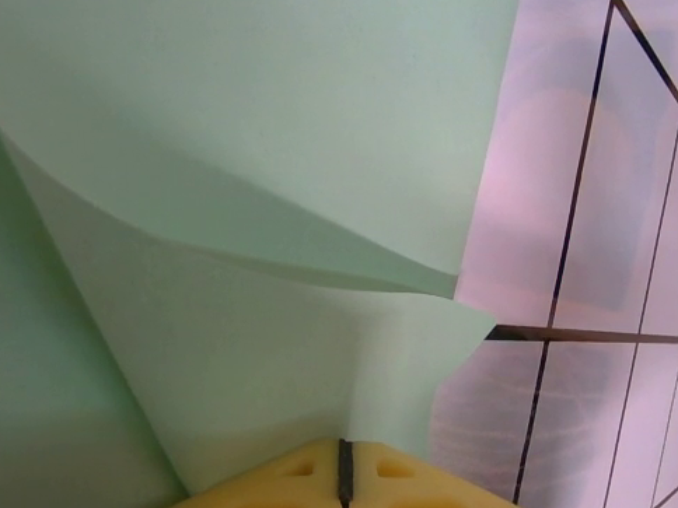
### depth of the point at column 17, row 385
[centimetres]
5.8 centimetres

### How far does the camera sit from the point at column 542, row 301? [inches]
6.1 inches

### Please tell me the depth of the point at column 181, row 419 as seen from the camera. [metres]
0.072 metres

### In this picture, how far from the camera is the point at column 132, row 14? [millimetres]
62 millimetres

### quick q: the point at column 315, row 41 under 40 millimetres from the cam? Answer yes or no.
No

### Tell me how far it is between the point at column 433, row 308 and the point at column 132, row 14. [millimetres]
76 millimetres

